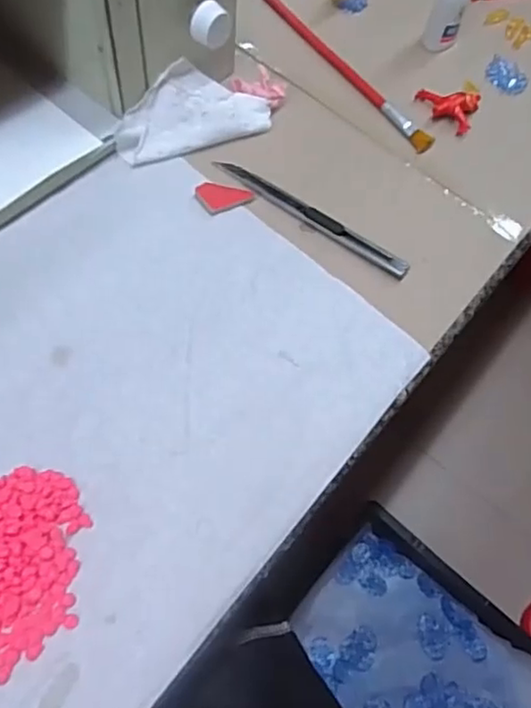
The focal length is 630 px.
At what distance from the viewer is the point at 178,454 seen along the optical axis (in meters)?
0.335

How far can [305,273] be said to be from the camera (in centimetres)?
39.2

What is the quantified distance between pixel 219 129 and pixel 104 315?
15.8 centimetres

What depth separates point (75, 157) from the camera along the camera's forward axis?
40.3cm

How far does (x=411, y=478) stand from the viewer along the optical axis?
3.570ft

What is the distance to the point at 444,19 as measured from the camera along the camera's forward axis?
0.485 metres

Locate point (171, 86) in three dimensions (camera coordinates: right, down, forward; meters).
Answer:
(-0.061, -0.176, 0.420)

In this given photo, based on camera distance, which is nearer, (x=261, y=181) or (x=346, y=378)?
(x=346, y=378)

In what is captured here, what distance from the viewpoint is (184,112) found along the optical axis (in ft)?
1.394

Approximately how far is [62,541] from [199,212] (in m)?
0.214

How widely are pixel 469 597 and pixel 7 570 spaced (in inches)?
32.38

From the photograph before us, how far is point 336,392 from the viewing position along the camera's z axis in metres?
0.358

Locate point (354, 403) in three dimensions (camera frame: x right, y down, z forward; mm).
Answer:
(51, 28, 356)

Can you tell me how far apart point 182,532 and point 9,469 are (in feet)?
0.308

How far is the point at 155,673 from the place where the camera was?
0.950 ft

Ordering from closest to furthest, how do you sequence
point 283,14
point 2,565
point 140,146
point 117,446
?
point 2,565 < point 117,446 < point 140,146 < point 283,14

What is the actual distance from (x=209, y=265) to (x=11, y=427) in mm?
144

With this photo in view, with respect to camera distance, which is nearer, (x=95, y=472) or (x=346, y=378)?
(x=95, y=472)

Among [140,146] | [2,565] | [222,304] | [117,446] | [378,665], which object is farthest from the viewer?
[378,665]

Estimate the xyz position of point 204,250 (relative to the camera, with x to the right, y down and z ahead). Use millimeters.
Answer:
(-37, -64, 396)

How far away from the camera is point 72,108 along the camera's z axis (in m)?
0.413

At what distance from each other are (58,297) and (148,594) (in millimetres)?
172
